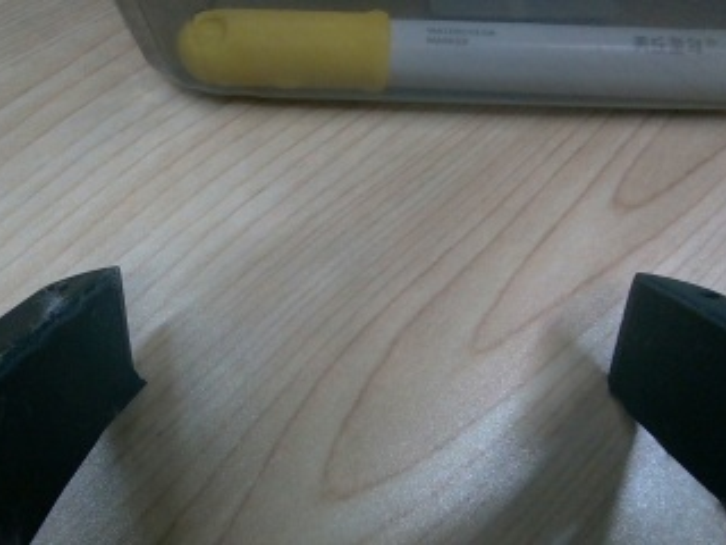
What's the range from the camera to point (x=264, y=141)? Roughly 120 mm from the viewpoint.
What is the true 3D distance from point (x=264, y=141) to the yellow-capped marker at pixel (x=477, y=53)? Around 53 mm.
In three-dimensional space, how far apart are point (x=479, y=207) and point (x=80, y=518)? 102 mm or so.
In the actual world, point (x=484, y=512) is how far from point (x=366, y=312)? About 43 mm apart.
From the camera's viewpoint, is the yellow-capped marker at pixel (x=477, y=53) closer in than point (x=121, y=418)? no
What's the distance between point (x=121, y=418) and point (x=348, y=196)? Straight line: 67 mm.
